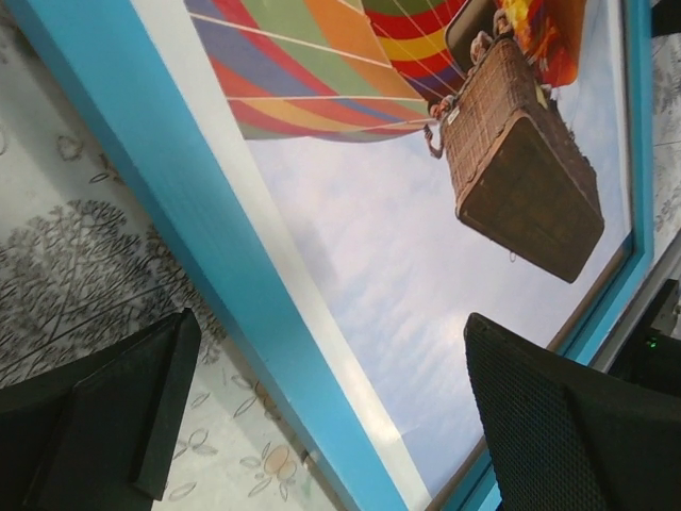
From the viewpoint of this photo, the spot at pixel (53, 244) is 12.5 centimeters away.
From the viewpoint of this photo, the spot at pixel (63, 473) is 7.5 centimeters away.
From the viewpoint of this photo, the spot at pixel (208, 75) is 13.9 centimeters away.
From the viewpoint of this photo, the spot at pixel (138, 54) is 12.1 centimeters away.
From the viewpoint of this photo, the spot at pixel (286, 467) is 19.7 centimeters away.
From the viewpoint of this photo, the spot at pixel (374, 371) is 21.5 centimeters away.
